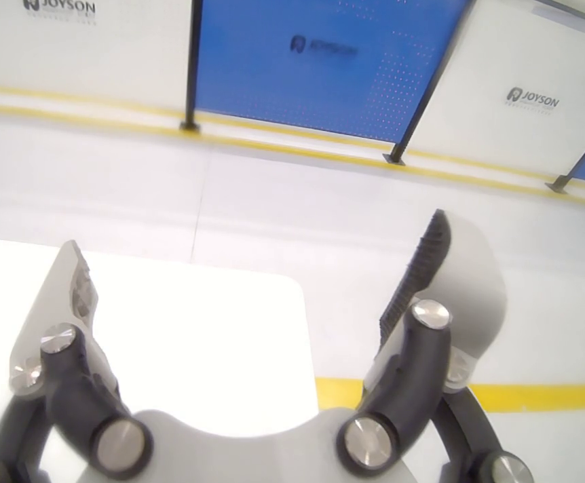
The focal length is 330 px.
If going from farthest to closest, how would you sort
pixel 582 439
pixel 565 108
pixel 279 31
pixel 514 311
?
pixel 565 108 → pixel 279 31 → pixel 514 311 → pixel 582 439

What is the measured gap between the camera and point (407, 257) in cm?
158.0

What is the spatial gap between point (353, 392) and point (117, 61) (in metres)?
2.019

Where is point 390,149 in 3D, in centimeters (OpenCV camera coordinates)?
(69.7, -65.0, 232.7)

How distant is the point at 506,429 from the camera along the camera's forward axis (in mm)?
1117

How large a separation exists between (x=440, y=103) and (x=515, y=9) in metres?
0.610

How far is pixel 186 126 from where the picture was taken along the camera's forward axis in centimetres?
194.5

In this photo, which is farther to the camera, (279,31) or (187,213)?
(279,31)

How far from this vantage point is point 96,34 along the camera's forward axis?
62.62 inches

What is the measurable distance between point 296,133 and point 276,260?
111.1 cm

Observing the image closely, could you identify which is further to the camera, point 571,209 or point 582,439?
point 571,209

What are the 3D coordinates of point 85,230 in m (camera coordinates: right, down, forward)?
(-0.830, -0.041, 1.238)

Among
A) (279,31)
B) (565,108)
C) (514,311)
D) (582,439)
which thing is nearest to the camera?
(582,439)

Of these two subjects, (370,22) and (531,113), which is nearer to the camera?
(370,22)

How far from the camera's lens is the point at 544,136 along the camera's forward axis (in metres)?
2.387

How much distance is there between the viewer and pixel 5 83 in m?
1.681

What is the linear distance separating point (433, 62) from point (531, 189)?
118.2 cm

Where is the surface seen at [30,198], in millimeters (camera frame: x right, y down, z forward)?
(-1125, -183, 1278)

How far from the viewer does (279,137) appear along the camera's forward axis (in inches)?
82.26

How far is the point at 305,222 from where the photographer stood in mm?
1584

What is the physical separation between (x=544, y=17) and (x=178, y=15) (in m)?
2.069

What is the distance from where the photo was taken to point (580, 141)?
244.3cm

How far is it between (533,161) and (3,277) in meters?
3.137
